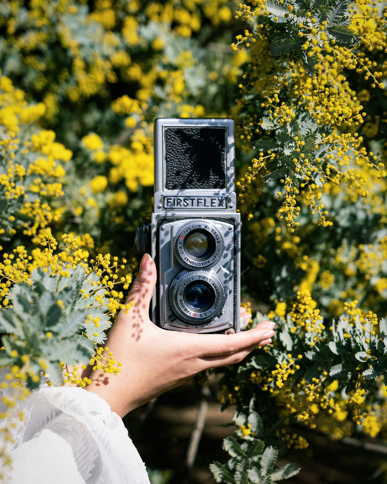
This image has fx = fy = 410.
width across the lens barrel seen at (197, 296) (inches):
2
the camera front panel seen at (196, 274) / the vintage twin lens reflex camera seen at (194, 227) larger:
vintage twin lens reflex camera
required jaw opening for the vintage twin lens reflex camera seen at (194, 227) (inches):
3
